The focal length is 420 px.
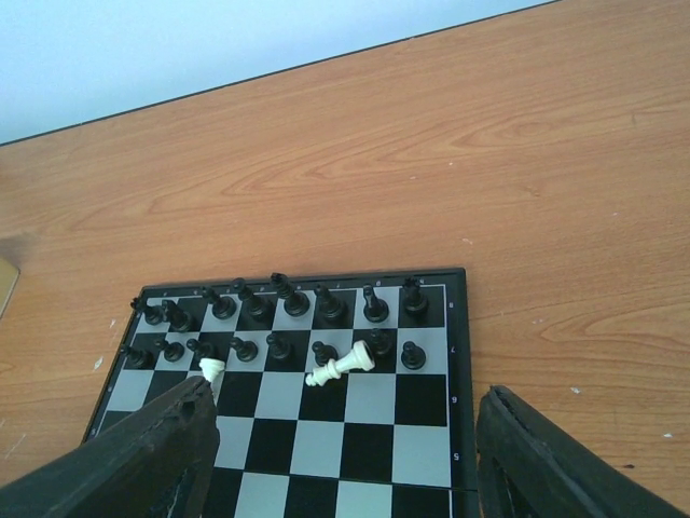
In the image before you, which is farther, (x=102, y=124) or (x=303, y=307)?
(x=102, y=124)

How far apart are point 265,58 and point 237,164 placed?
20.0cm

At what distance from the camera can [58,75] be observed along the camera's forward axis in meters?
0.60

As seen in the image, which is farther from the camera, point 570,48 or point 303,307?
point 570,48

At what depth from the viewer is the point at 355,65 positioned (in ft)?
1.67

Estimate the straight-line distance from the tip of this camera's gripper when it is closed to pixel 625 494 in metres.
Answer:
0.05

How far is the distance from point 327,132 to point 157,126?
25.8 centimetres

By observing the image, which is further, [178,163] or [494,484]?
[178,163]

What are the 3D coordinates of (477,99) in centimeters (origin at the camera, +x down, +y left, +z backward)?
(-15.5, -13.1, -41.6)

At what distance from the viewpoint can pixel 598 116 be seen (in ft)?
1.19

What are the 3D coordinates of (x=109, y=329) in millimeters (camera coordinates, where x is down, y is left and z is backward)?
(67, 217, -385)

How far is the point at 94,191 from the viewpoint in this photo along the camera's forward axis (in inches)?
20.36

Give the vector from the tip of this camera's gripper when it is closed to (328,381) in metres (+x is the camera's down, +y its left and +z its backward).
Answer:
(0.051, 0.012, -0.187)

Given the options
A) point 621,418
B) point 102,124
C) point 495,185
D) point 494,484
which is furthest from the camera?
point 102,124

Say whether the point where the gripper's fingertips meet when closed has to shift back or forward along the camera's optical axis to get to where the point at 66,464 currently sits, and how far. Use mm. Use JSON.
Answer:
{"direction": "back", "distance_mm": 40}

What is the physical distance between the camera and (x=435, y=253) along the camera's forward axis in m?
0.33

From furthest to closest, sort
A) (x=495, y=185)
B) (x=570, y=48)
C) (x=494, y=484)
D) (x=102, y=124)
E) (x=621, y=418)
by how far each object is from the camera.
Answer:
1. (x=102, y=124)
2. (x=570, y=48)
3. (x=495, y=185)
4. (x=621, y=418)
5. (x=494, y=484)

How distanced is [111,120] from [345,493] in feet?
1.97

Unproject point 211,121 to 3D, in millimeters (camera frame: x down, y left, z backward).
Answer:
(-170, 167, -529)

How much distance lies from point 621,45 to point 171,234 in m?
0.48

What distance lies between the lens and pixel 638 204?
0.31m

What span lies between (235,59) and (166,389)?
453 millimetres

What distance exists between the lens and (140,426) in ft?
0.22

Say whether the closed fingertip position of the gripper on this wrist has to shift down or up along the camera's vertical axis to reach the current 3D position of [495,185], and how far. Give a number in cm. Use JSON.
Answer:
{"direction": "up", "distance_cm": 9.3}

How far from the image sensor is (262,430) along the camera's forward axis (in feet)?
0.91

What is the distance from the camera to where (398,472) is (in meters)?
0.24

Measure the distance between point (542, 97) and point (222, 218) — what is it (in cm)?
32.9
